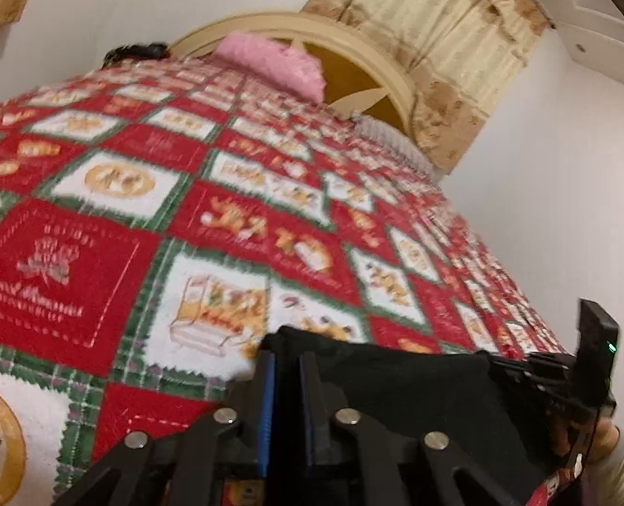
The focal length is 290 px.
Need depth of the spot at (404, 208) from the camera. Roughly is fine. Around 56 centimeters.
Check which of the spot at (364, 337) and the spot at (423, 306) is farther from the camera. The spot at (423, 306).
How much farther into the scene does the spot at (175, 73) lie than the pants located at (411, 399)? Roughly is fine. Around 43 centimeters.
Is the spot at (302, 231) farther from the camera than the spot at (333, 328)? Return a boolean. True
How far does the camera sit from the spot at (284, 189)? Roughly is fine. Around 31 centimeters.
